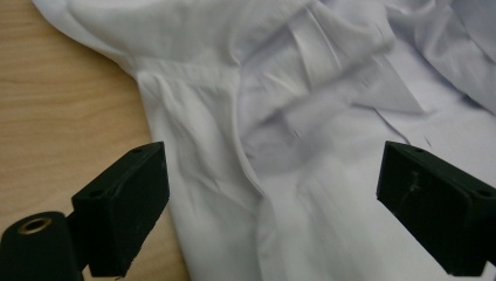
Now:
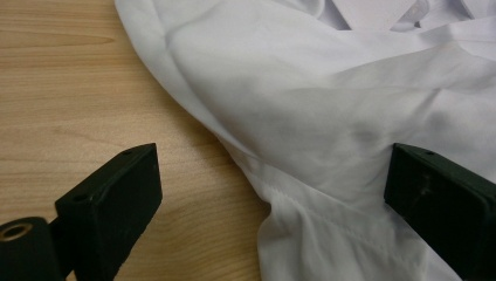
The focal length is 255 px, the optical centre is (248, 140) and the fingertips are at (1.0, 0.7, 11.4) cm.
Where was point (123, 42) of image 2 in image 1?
[40, 23]
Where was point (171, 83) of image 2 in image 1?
[71, 30]
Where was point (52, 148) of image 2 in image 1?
out of view
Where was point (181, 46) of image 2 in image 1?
[77, 3]
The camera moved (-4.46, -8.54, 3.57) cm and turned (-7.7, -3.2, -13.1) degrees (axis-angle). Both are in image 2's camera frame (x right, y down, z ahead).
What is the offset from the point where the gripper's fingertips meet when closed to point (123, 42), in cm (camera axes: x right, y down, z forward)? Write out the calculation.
Same point in image 1: (40, 23)
Lens distortion: small
Corrected for the turn = (40, 23) rotated by (7.7, 3.2, 13.1) degrees = (83, -61)
Parallax in y = -61 - 42 = -103 px
Pixels from centre = -61 - 140 = -201 px
Depth = (focal length · move down - pixels from centre · move ahead) / parallax = (255 · (-8.54) - (-201) · 3.57) / (-103) = (-2177.7 - (-717.57)) / (-103) = -1460.13 / (-103) = 14.2 cm
Right of the camera = (x - centre x) · depth / focal length = (123 - 248) · 14.2 / 255 = -7.0 cm
Down from the camera = (y - centre y) · depth / focal length = (42 - 140) · 14.2 / 255 = -5.5 cm
From the fingertips = (right, down, depth) - fingertips = (-7.0, -5.5, 14.2) - (1.0, 0.7, 11.4) = (-8.0, -6.2, 2.8) cm
If I closed now, would that point be between the fingertips? no
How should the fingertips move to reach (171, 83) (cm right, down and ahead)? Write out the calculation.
Same point in image 1: (71, 30)
Lens distortion: small
Corrected for the turn = (71, 30) rotated by (7.7, 3.2, 13.1) degrees = (112, -47)
Parallax in y = -47 - 83 = -130 px
Pixels from centre = -47 - 140 = -187 px
Depth = (focal length · move down - pixels from centre · move ahead) / parallax = (255 · (-8.54) - (-187) · 3.57) / (-130) = (-2177.7 - (-667.59)) / (-130) = -1510.11 / (-130) = 11.6 cm
Right of the camera = (x - centre x) · depth / focal length = (171 - 248) · 11.6 / 255 = -3.5 cm
Down from the camera = (y - centre y) · depth / focal length = (83 - 140) · 11.6 / 255 = -2.6 cm
From the fingertips = (right, down, depth) - fingertips = (-3.5, -2.6, 11.6) - (1.0, 0.7, 11.4) = (-4.5, -3.3, 0.2) cm
If I closed now, would that point be between the fingertips? no
